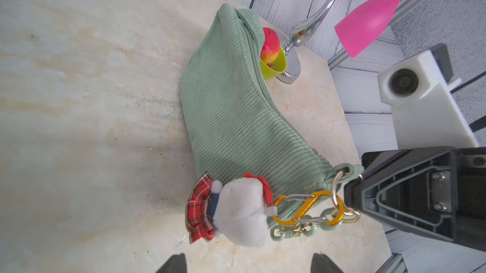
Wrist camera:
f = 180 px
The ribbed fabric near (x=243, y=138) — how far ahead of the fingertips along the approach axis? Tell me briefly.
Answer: Looks like 0.108 m.
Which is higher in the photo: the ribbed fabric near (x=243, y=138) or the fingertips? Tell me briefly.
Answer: The ribbed fabric near (x=243, y=138) is higher in the photo.
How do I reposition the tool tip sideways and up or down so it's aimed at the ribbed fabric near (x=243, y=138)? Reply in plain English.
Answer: 0.000 m to the right and 0.022 m up in the gripper's own frame.
